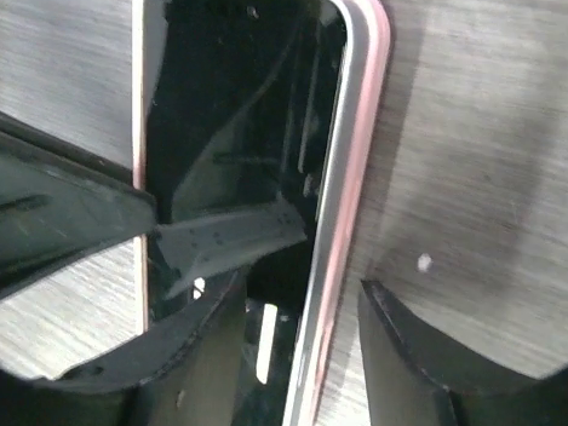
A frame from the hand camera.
Q: Tell me the distance from the camera to the point at [218, 252].
A: ~6 in.
Q: Tell me: the point at [517, 289] or the point at [230, 194], which is nearer the camera?
A: The point at [517, 289].
Q: checking depth order, the point at [267, 283] or the point at [277, 67] nearer the camera?
A: The point at [277, 67].
Q: How distant is the point at [267, 283] from the point at [230, 194]?
A: ~1 in.
Q: Along the viewing direction, how far away is the point at [506, 182]?
A: ~5 in.
